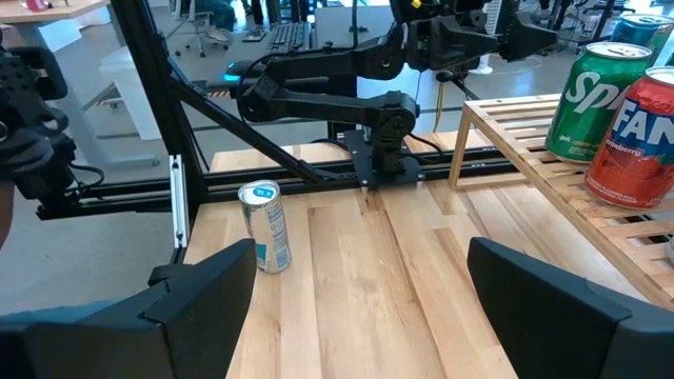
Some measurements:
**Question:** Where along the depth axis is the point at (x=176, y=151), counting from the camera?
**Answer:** 55.6 centimetres.

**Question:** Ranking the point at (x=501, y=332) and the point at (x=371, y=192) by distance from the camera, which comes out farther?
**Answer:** The point at (x=371, y=192).

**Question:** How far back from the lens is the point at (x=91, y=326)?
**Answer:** 4.4 centimetres.

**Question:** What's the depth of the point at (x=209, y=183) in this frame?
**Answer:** 65.2 centimetres.

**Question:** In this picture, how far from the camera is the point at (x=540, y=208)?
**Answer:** 58.5 centimetres.

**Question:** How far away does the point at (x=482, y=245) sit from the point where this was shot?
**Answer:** 9.8 centimetres.

